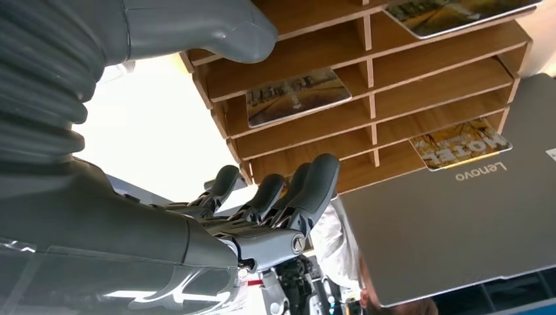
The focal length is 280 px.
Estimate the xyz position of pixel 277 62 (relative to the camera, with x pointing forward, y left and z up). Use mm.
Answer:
(174, 0, 61)

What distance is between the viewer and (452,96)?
0.195m

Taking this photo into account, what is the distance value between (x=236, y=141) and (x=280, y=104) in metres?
0.066

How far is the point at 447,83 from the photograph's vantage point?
19.9 centimetres

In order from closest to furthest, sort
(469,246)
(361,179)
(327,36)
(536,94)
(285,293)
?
(327,36) → (361,179) → (469,246) → (536,94) → (285,293)

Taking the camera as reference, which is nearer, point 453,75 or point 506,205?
point 453,75

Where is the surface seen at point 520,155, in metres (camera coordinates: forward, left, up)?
(0.347, -0.303, 0.007)

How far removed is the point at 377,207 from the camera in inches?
14.04

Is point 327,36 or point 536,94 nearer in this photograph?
point 327,36

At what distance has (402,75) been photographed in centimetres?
18.1

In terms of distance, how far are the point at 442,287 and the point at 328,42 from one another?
273 mm

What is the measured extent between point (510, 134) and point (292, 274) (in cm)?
175.6

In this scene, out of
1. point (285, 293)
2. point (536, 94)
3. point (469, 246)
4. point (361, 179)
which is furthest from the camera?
point (285, 293)

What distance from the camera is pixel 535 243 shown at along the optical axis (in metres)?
0.290

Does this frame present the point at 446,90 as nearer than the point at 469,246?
Yes

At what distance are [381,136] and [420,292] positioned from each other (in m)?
0.188

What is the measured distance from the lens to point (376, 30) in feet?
0.550

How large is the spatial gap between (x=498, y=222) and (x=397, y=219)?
0.105 m

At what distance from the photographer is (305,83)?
16.1 centimetres

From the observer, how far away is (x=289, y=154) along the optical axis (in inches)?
8.96

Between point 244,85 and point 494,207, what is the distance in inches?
12.72

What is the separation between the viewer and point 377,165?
0.232m

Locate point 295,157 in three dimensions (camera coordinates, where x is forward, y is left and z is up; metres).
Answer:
(0.226, -0.015, 0.003)
